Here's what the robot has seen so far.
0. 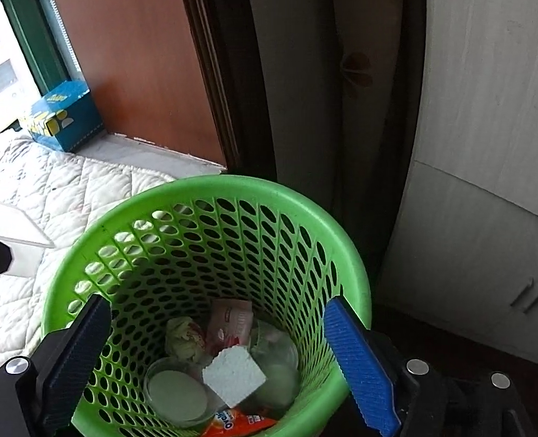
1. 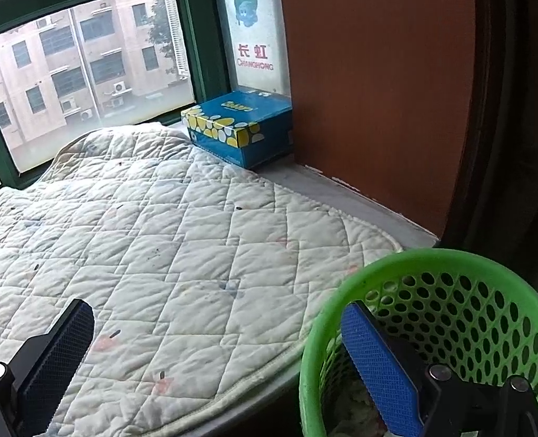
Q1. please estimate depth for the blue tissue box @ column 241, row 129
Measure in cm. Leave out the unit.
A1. 52.6

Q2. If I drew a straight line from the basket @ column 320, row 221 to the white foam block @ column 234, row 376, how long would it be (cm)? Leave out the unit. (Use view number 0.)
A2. 20.8

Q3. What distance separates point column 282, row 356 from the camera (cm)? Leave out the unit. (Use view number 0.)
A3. 40.6

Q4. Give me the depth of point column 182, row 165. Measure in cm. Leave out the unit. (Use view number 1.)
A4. 61.1

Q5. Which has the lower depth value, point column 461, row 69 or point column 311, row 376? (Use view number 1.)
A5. point column 311, row 376

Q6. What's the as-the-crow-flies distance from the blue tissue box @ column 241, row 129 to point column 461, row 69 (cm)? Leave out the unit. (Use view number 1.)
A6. 35.8

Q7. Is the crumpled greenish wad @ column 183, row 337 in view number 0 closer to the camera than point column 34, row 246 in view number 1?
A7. yes

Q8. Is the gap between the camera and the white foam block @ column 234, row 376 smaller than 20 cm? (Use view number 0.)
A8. no

